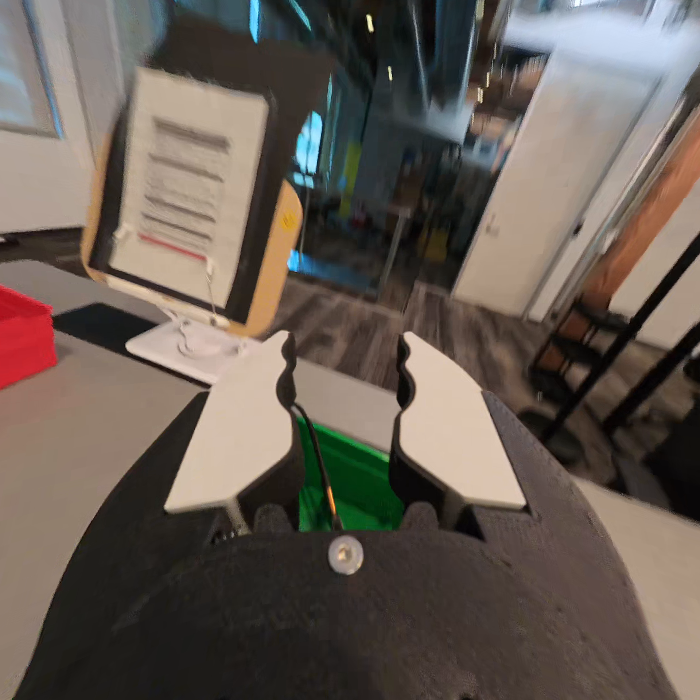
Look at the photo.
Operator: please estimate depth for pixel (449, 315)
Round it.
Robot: 11 ft
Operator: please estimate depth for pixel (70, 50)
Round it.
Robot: 8 ft
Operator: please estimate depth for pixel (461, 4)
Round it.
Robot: 10 ft
